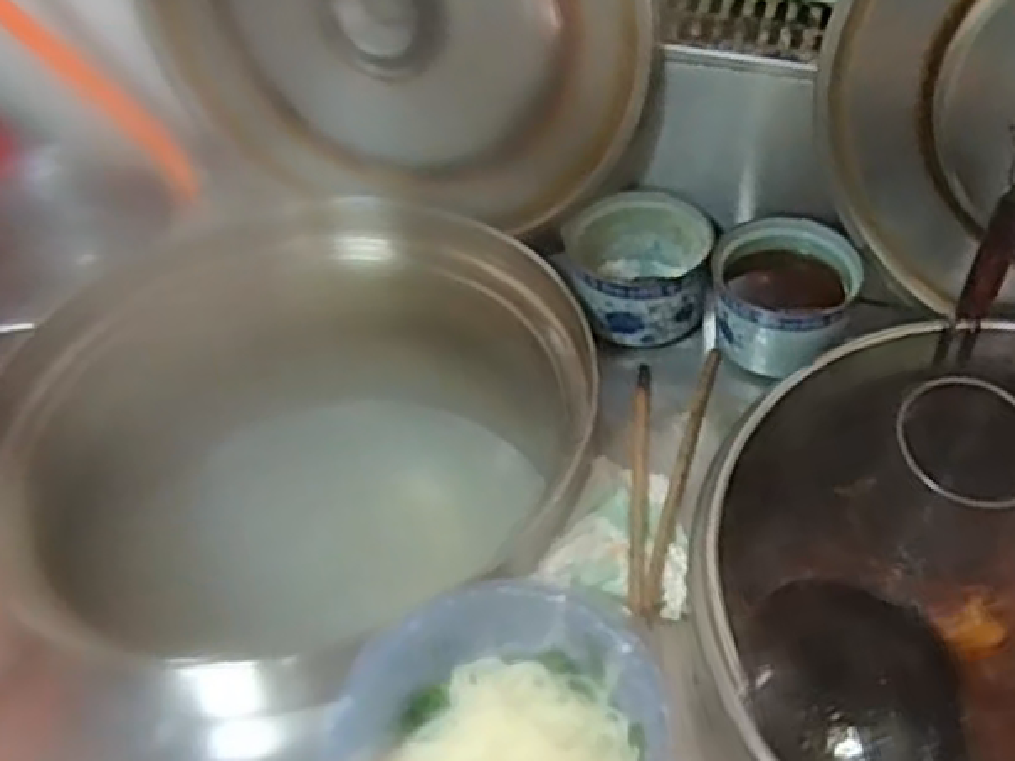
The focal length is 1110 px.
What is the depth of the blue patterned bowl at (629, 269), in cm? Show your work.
Edges: (640, 189), (640, 350)
Real span ≈ 13.6 cm
Span in the image = 350 - 189 = 161 px
Distance = focal length × real span / span in the image = 1110 × 13.6 / 161 = 93.8 cm
